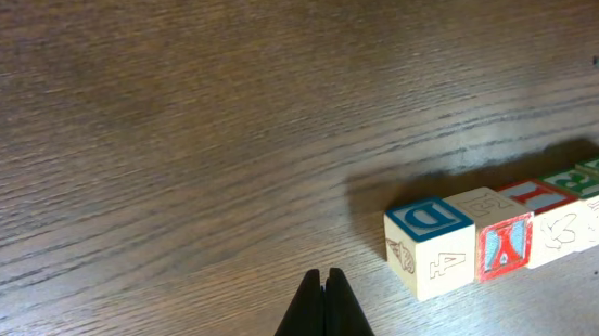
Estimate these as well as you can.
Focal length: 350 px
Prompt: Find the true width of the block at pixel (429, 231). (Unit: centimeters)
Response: I'd estimate 4.4 centimeters.

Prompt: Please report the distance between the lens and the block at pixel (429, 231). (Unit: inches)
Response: That's 5.9 inches.

